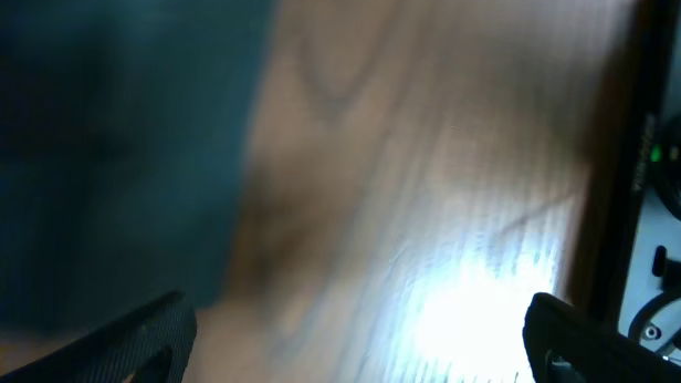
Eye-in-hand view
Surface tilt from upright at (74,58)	89 deg
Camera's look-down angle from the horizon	85 deg
